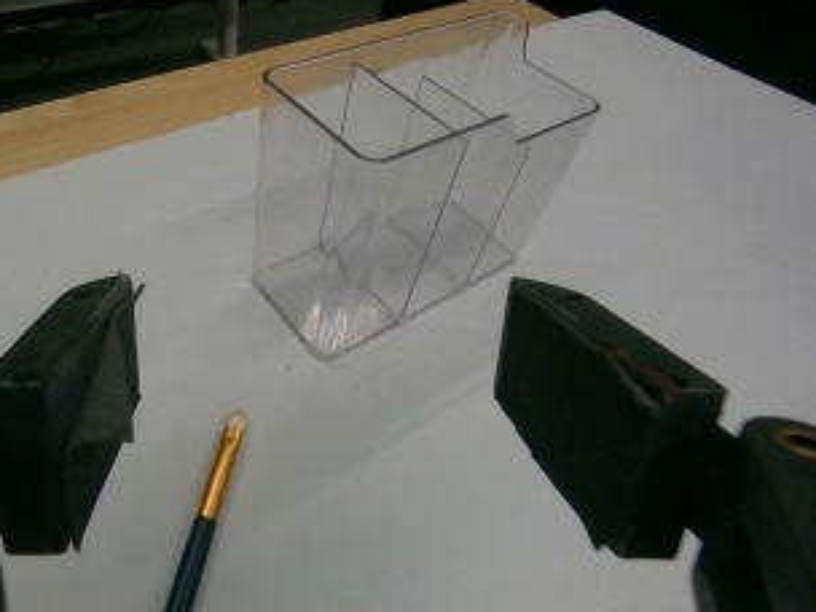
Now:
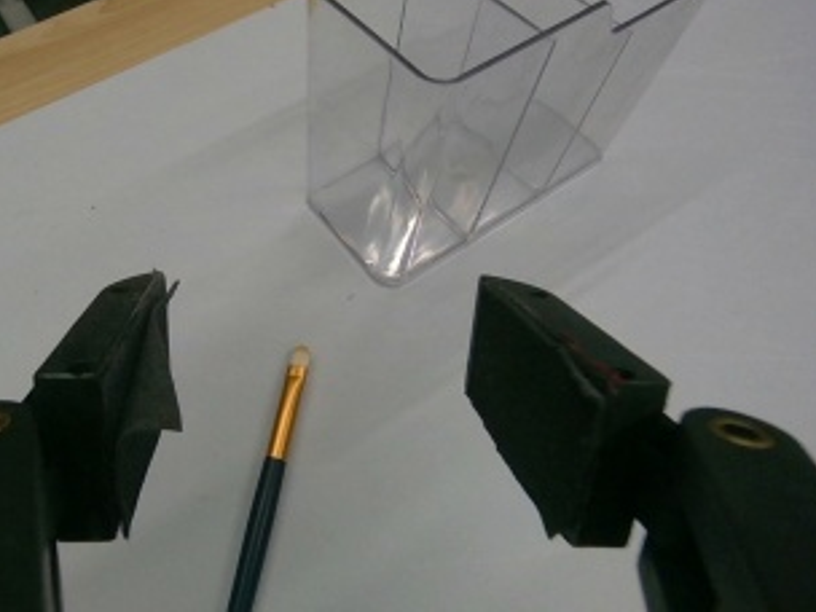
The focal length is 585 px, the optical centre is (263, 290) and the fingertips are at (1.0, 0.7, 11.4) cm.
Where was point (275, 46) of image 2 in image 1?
[231, 149]
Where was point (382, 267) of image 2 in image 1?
[320, 342]
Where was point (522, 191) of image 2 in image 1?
[446, 284]
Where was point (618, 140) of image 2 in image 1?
[529, 247]
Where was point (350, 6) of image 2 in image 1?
[297, 98]
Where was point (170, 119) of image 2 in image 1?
[128, 201]
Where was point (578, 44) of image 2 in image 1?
[487, 148]
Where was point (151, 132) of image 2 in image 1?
[108, 211]
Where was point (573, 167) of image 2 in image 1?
[490, 267]
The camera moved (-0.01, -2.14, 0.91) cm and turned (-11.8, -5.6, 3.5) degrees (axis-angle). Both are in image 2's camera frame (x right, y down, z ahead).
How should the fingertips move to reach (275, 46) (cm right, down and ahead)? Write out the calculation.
Same point in image 1: (231, 149)
Lens distortion: small
Corrected for the turn = (231, 149) rotated by (11.8, 5.6, -3.5) degrees = (275, 14)
Parallax in y = 14 - 46 = -32 px
Pixels from centre = 14 - 290 = -276 px
Depth = (focal length * move down - pixels from centre * move ahead) / parallax = (585 * (-2.14) - (-276) * 0.91) / (-32) = (-1251.9 - (-251.16)) / (-32) = -1000.74 / (-32) = 31.3 cm
Right of the camera = (x - centre x) * depth / focal length = (275 - 263) * 31.3 / 585 = 0.6 cm
Down from the camera = (y - centre y) * depth / focal length = (46 - 290) * 31.3 / 585 = -13.1 cm
From the fingertips = (right, down, depth) - fingertips = (0.6, -13.1, 31.3) - (1.0, 0.7, 11.4) = (-0.4, -13.8, 19.9) cm
Would the fingertips close on that exact spot? no
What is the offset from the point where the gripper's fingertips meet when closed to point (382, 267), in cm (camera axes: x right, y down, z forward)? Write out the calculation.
Same point in image 1: (320, 342)
Lens distortion: small
Corrected for the turn = (320, 342) rotated by (11.8, 5.6, -3.5) degrees = (378, 215)
Parallax in y = 215 - 267 = -52 px
Pixels from centre = 215 - 290 = -75 px
Depth = (focal length * move down - pixels from centre * move ahead) / parallax = (585 * (-2.14) - (-75) * 0.91) / (-52) = (-1251.9 - (-68.25)) / (-52) = -1183.65 / (-52) = 22.8 cm
Right of the camera = (x - centre x) * depth / focal length = (382 - 263) * 22.8 / 585 = 4.6 cm
Down from the camera = (y - centre y) * depth / focal length = (267 - 290) * 22.8 / 585 = -0.9 cm
From the fingertips = (right, down, depth) - fingertips = (4.6, -0.9, 22.8) - (1.0, 0.7, 11.4) = (3.6, -1.6, 11.4) cm
Would the fingertips close on that exact spot? no
